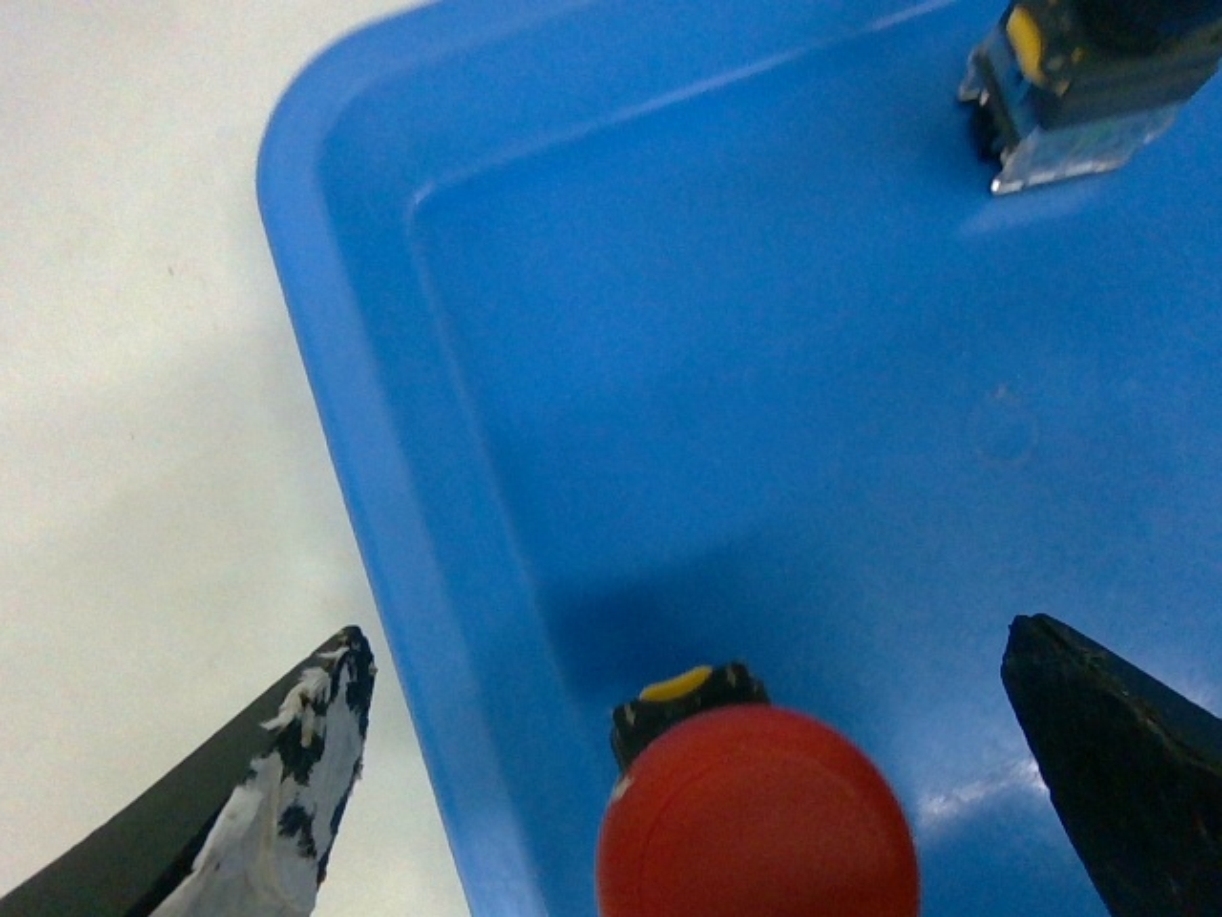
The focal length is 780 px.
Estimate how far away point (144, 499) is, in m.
0.178
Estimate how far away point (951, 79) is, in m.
0.186
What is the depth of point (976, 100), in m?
0.181
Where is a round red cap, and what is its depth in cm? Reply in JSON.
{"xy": [757, 818], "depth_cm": 8.1}
